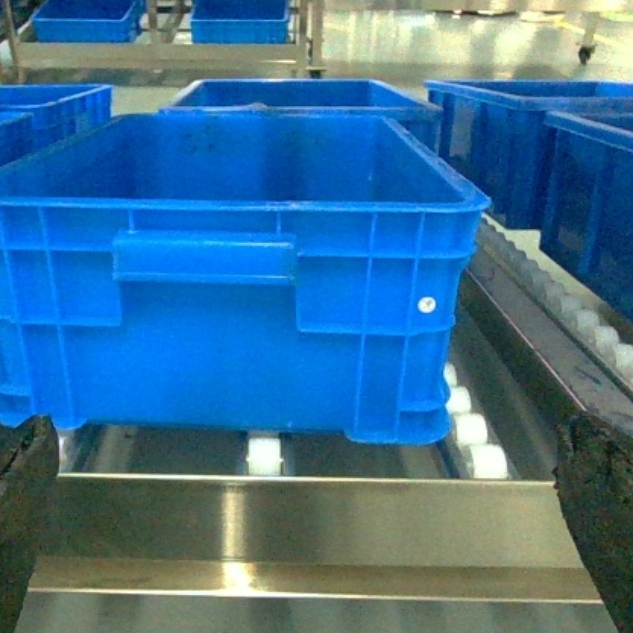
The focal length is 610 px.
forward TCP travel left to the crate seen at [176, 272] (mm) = 225
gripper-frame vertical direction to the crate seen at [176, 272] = down
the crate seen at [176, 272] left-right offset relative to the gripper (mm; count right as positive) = -50
